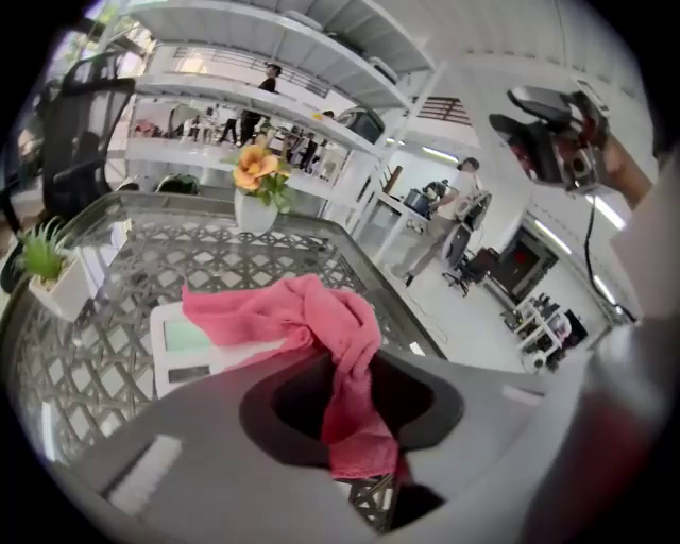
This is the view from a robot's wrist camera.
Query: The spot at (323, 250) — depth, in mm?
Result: about 337 millimetres
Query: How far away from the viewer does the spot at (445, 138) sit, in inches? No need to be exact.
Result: about 111 inches
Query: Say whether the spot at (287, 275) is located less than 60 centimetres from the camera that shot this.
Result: yes
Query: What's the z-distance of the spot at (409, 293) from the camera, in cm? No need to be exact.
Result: about 184 centimetres
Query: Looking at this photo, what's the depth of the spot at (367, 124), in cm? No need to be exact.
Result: about 83 centimetres
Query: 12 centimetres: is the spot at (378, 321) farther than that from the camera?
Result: yes
